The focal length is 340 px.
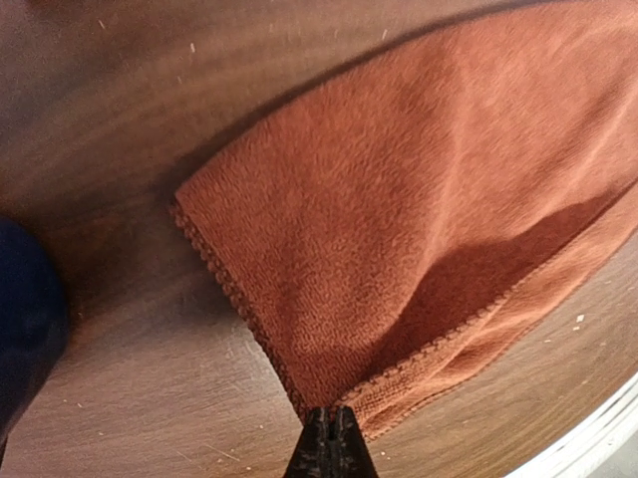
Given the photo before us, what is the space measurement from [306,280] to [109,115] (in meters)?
0.102

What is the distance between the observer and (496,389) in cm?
17.1

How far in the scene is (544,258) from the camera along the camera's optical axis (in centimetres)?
15.2

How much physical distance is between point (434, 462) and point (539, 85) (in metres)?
0.228

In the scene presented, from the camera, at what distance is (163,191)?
0.116 meters

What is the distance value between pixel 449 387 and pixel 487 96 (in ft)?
0.482

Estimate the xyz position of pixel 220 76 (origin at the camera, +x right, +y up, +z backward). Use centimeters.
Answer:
(-4.0, 6.5, -11.0)

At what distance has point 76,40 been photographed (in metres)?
0.093

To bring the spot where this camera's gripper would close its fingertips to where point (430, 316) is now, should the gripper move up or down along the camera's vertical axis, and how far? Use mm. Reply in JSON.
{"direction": "up", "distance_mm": 24}

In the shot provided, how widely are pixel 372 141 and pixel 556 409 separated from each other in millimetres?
236

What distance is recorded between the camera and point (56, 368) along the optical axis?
0.121 metres

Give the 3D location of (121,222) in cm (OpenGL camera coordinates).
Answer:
(-8.1, 1.0, -11.5)

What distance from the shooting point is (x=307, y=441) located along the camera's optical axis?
72 mm

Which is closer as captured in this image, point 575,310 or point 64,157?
point 64,157

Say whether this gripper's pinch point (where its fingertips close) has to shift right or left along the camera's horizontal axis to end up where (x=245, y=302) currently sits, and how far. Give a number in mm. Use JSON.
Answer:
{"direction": "left", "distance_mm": 31}

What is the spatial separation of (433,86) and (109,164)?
0.438 ft

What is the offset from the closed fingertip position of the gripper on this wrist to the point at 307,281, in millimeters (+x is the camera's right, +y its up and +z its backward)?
(-8, 41, -30)

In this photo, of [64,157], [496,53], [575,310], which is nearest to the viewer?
[64,157]

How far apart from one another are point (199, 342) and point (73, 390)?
0.081m

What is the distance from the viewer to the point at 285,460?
0.155m

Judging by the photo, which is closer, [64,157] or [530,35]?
[64,157]

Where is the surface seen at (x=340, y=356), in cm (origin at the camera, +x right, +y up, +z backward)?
(0.5, -4.0, -12.3)

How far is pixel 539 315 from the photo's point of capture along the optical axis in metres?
0.162

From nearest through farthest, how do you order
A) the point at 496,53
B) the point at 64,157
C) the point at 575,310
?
the point at 64,157 < the point at 496,53 < the point at 575,310

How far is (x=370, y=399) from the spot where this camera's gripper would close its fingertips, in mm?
37

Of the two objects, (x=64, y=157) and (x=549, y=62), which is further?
(x=549, y=62)

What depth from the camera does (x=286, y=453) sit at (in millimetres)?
153
